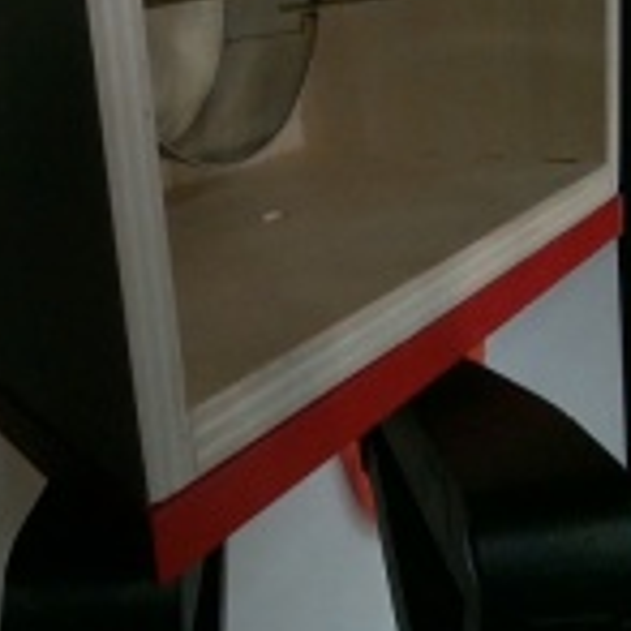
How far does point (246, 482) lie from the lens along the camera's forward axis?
3.17 inches

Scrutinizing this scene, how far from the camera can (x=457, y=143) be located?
14.9 centimetres

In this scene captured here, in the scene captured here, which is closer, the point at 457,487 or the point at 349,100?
the point at 457,487

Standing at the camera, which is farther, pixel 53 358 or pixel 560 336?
pixel 560 336

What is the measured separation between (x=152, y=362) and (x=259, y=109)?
79mm

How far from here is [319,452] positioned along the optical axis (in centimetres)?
8.9

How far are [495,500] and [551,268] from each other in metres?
0.052

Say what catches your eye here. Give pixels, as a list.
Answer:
- drawer [371,199]

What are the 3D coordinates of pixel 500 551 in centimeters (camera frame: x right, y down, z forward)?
(2.1, 2.0, 7.9)

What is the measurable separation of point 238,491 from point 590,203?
8.4 cm

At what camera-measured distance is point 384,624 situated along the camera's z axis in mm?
254

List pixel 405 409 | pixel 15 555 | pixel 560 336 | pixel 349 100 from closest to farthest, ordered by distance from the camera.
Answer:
1. pixel 15 555
2. pixel 405 409
3. pixel 349 100
4. pixel 560 336

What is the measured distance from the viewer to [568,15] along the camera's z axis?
0.130 m

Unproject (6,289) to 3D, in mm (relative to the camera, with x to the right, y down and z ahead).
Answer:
(-42, -3, 88)

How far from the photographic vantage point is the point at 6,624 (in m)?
0.070

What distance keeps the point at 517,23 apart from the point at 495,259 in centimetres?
4.7

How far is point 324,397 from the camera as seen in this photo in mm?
88

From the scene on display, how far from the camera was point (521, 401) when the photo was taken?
0.099m
